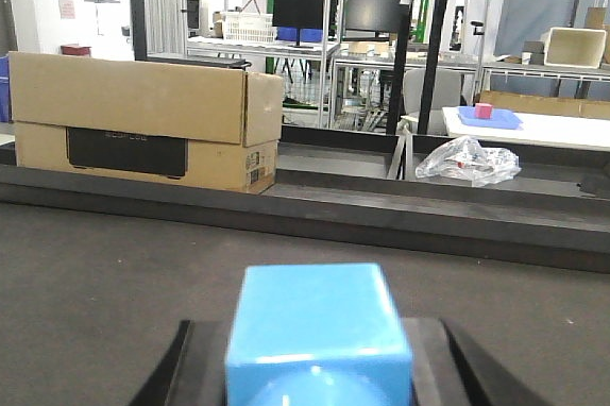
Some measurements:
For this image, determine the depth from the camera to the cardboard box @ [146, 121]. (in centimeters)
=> 95.6 centimeters.
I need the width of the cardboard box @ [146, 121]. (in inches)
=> 8.4 inches.
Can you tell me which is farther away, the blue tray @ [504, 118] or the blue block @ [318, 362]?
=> The blue tray.
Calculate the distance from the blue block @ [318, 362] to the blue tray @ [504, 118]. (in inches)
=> 85.6 inches.
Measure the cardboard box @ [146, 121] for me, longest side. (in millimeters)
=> 502 millimeters.
